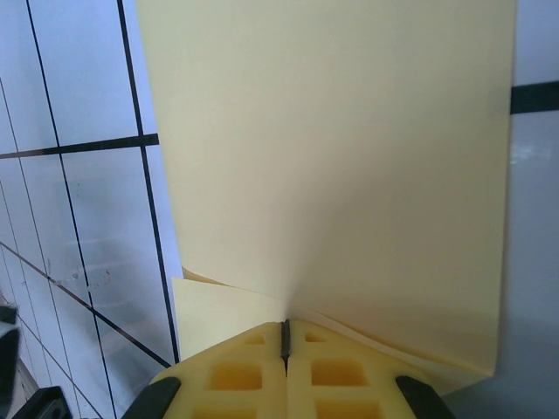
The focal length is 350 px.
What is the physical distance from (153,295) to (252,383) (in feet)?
0.304

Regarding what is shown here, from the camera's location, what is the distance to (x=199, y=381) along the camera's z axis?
0.208 ft

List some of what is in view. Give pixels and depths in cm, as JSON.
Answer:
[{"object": "paper", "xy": [349, 157], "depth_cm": 7.1}]

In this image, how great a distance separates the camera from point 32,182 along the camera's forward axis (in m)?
0.250

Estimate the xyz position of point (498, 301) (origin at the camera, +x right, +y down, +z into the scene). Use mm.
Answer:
(37, 15, 58)

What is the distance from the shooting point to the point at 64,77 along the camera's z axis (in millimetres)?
167

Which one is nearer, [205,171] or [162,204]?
[205,171]

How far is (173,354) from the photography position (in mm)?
150

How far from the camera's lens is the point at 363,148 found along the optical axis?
0.069 meters

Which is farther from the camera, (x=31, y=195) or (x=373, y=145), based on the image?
(x=31, y=195)

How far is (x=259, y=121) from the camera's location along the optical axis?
0.282ft

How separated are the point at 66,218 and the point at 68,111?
7.3 centimetres

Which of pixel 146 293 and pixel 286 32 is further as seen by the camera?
pixel 146 293

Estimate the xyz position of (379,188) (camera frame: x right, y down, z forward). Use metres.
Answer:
(0.020, -0.005, 0.068)

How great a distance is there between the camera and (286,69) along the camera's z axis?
77 mm

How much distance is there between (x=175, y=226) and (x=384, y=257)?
0.263 ft

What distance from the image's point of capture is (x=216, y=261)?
0.112 m

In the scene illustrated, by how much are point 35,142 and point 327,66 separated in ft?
0.757
